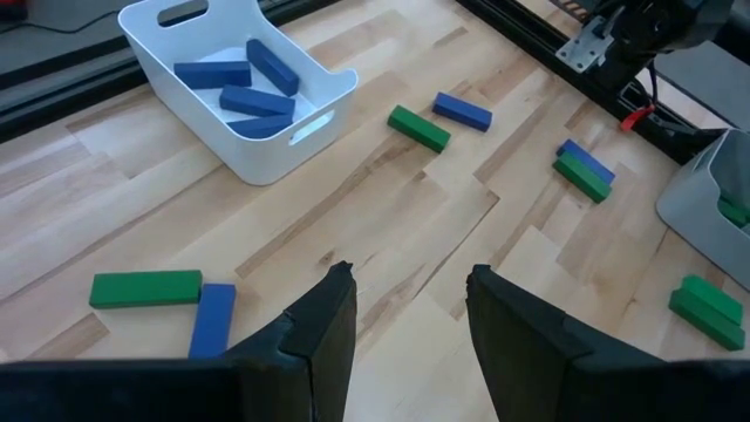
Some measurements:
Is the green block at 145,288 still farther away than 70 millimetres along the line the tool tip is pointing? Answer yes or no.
yes
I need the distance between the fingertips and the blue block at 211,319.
approximately 237 millimetres
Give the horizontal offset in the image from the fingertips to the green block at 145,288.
191 millimetres left
